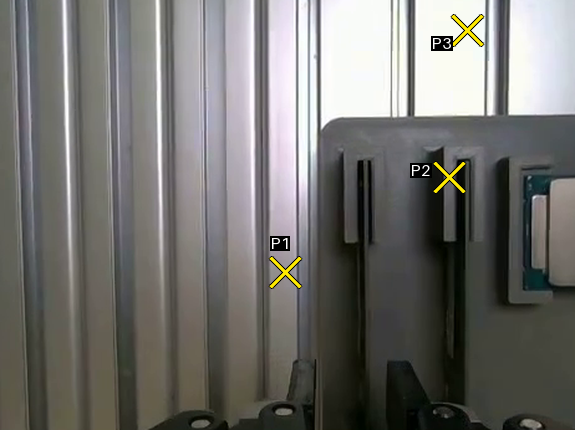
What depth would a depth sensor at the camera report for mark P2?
0.178 meters.
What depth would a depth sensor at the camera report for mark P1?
Around 0.211 meters.
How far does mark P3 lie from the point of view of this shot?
0.206 meters or so.
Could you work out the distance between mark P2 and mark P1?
0.079 meters
